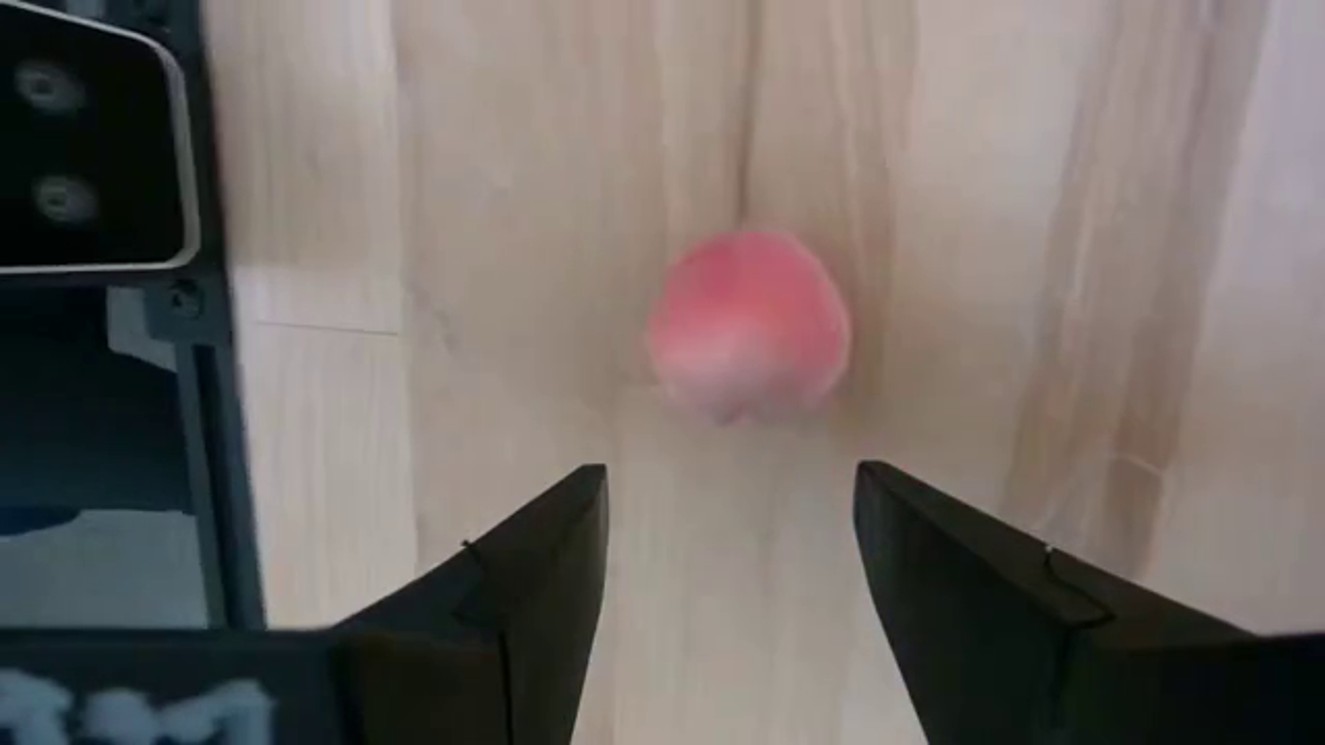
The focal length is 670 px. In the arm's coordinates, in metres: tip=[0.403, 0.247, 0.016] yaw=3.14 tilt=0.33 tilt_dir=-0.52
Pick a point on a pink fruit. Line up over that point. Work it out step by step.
Pink fruit: at (752, 321)
Going straight down, the gripper lands at: (744, 459)
Offset right in the picture ~ 0.004 m
Offset up in the picture ~ 0.028 m
Picture right, in the arm's axes = (cos(yaw), sin(yaw)) = (cos(3.14), sin(3.14)) = (-1.000, 0.002)
Picture up, in the arm's axes = (-sin(yaw), cos(yaw)) = (-0.002, -1.000)
Move = offset right * picture right + offset up * picture up = 0.004 * (-1.000, 0.002) + 0.028 * (-0.002, -1.000) = (-0.004, -0.028) m
New position = tip + move = (0.403, 0.247) + (-0.004, -0.028) = (0.399, 0.219) m
Length of the move = sqrt((-0.004)**2 + (-0.028)**2) = 0.028 m
Lined up already (within 0.02 m)? 0.028 >= 0.02, so no
